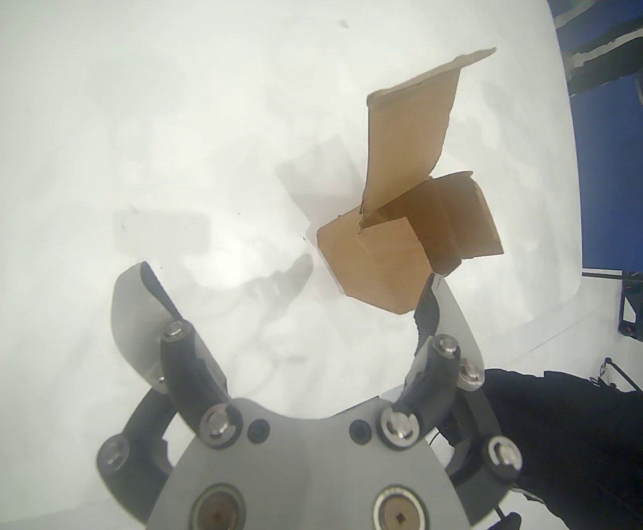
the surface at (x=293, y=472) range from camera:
4.8cm
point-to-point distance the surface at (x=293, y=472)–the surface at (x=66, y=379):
23.8cm
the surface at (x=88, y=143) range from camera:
17.6cm
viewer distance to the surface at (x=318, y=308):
24.9cm
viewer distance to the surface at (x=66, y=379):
17.7cm
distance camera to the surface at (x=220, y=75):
20.6cm
